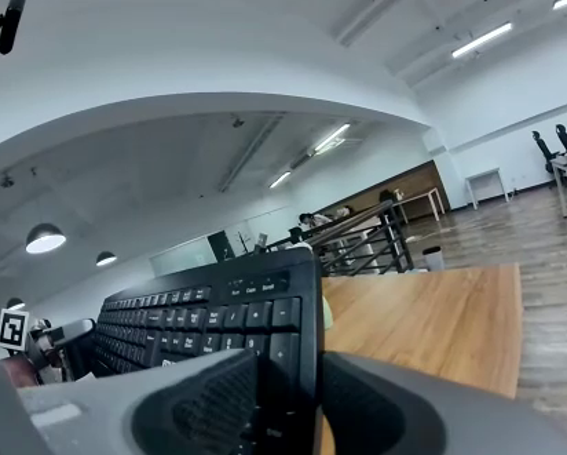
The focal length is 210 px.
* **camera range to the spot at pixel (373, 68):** 306 centimetres
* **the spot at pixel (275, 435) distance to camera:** 7 centimetres
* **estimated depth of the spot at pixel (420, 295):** 57 centimetres
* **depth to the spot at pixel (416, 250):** 304 centimetres
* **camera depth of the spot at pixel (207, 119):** 332 centimetres
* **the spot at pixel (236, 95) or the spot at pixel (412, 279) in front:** The spot at pixel (412, 279)
